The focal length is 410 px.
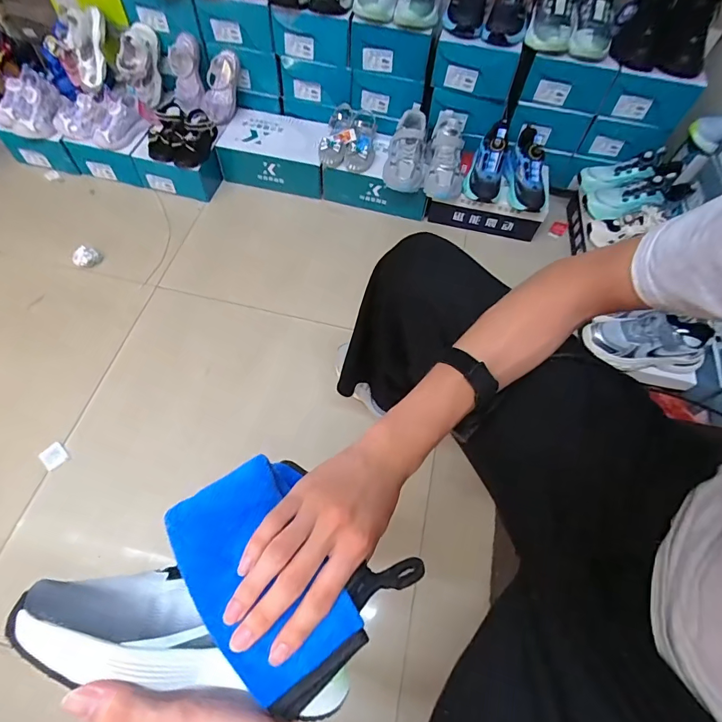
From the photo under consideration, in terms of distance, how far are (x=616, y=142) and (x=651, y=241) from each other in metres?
1.038

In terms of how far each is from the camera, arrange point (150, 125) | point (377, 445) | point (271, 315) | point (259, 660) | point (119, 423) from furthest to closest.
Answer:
point (150, 125) → point (271, 315) → point (119, 423) → point (377, 445) → point (259, 660)

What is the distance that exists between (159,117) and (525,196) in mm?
1072

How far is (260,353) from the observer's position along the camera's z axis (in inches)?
40.16

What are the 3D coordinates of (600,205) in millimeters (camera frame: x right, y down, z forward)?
(644, -416, 1111)

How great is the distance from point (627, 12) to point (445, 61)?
16.61 inches

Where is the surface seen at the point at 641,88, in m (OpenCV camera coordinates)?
(0.688, -0.667, 1.014)

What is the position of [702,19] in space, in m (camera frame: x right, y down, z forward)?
(0.831, -0.830, 1.007)

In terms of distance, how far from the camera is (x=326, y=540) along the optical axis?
297 millimetres

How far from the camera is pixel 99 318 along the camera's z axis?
1.052 meters

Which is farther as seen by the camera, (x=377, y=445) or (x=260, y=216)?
(x=260, y=216)

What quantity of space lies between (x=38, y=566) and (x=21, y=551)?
0.155 ft

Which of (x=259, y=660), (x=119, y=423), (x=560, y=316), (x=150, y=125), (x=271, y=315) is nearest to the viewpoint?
(x=259, y=660)

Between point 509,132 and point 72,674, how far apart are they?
4.407ft

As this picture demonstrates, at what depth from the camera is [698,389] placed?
0.921 m

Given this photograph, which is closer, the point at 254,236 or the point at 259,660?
the point at 259,660

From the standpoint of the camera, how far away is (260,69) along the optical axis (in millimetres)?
1244

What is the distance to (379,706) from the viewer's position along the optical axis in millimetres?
724

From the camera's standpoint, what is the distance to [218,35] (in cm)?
119.7

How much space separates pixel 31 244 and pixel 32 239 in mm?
20

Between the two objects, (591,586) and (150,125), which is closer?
(591,586)

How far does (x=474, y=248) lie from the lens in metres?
1.314

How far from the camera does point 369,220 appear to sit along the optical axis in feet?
4.263
